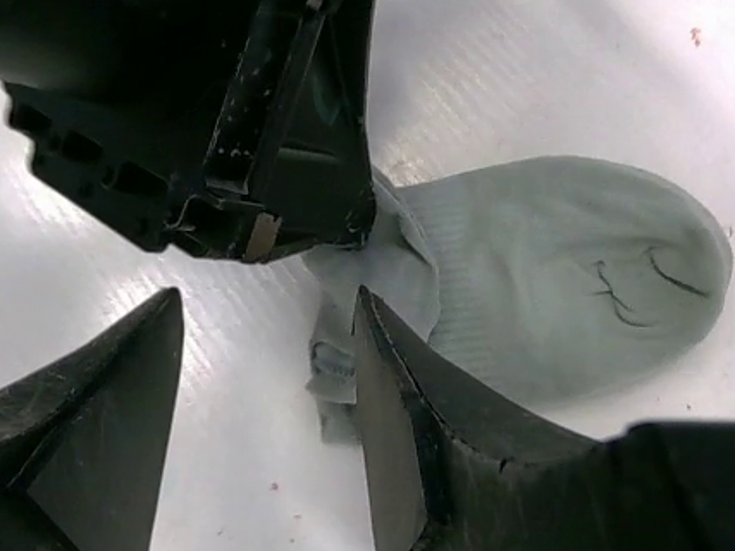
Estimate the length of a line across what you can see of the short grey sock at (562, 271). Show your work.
Real span ≈ 12.7 cm
Edges: (320, 314), (727, 243)
Span in the image = √((727 - 320)² + (314 - 243)²) = 413 px
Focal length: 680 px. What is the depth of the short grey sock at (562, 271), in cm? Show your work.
Distance from the camera = focal length · real span / span in the image = 680 · 12.7 / 413 = 20.9 cm
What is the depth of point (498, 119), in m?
0.225
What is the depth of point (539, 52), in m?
0.226
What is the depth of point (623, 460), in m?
0.036
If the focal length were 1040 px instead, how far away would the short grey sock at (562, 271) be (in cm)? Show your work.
Distance from the camera = focal length · real span / span in the image = 1040 · 12.7 / 413 = 32.0 cm
